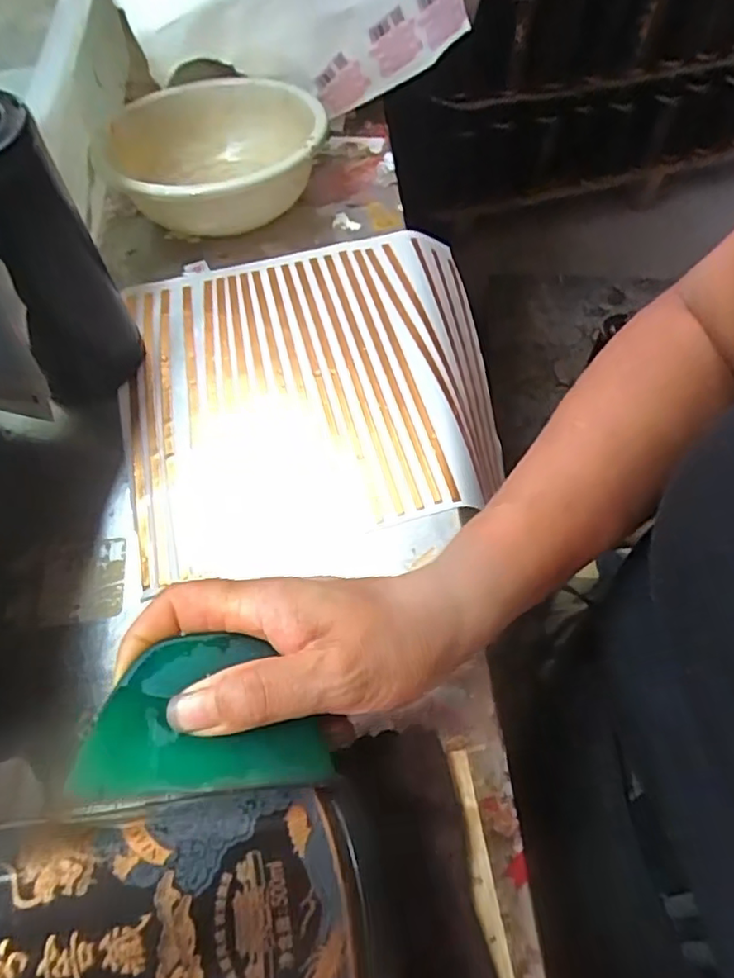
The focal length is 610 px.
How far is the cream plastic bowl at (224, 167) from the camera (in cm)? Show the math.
Endpoints: (93, 145), (320, 145)
True span: about 20.3 cm
Apparent span = 320 - 93 = 227 px
Distance = focal length * true span / apparent span = 610 * 20.3 / 227 = 54.6 cm
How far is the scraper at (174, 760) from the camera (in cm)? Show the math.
Endpoints: (68, 781), (331, 758)
True span: about 9.7 cm
Apparent span = sqrt((331 - 68)^2 + (781 - 758)^2) = 264 px
Distance = focal length * true span / apparent span = 610 * 9.7 / 264 = 22.4 cm
